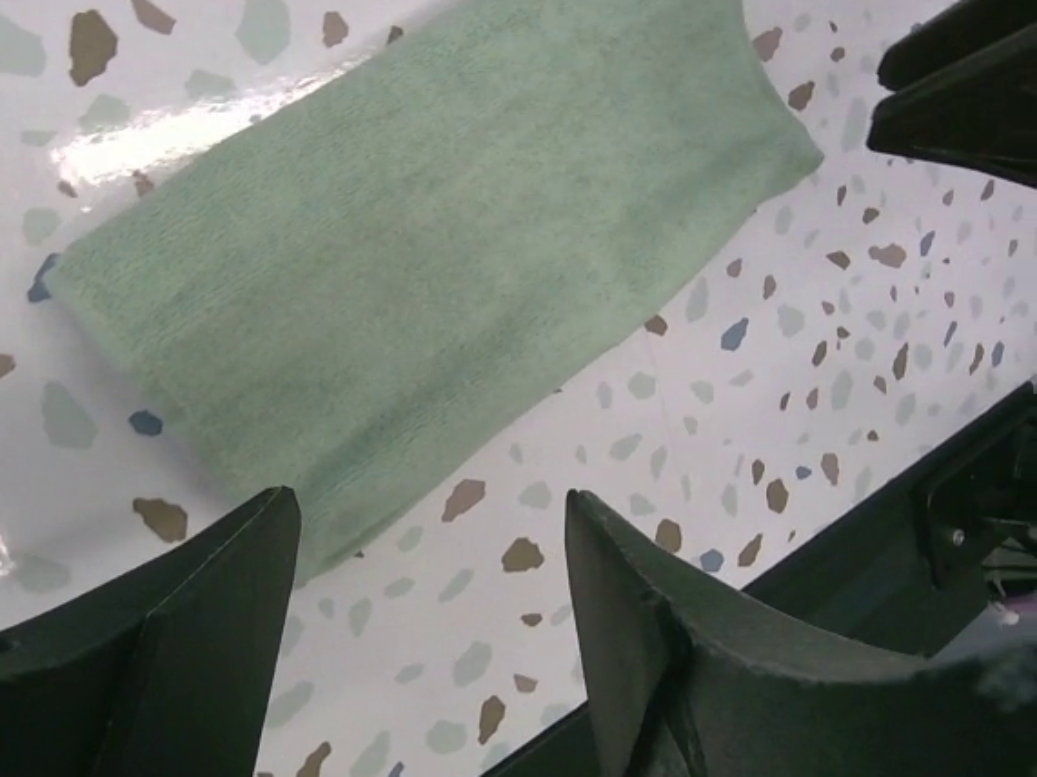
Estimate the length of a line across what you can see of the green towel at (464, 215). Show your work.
Physical size ≈ 13.0 cm
Edges: (352, 73), (583, 364)
Size in the image = √((583 - 352)² + (364 - 73)²) = 372 px
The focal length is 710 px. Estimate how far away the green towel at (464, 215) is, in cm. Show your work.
Distance from the camera = focal length · physical size / size in the image = 710 · 13.0 / 372 = 24.8 cm
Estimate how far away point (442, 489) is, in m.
0.265
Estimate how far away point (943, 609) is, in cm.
42.5
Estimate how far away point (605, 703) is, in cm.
10.8
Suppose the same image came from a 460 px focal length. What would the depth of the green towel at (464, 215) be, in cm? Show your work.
Distance from the camera = focal length · physical size / size in the image = 460 · 13.0 / 372 = 16.1 cm
